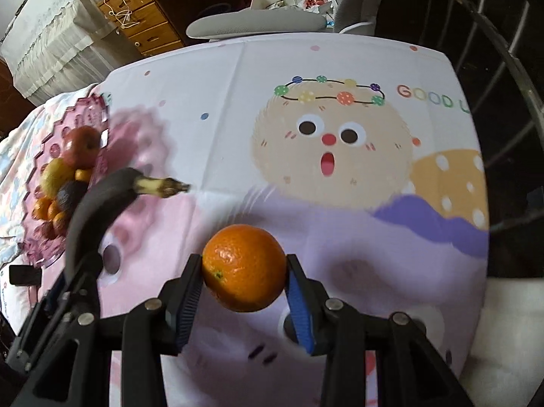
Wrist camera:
1. Sliding the camera sideways to centre the red apple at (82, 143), which way should it move, right or left?
left
2. Along the camera's left-right direction, which way would the orange at (242, 259) have to move to get farther from the red apple: right or left?
right
3. Does the orange at (242, 259) fail to be nearer the lens than the red apple?
no
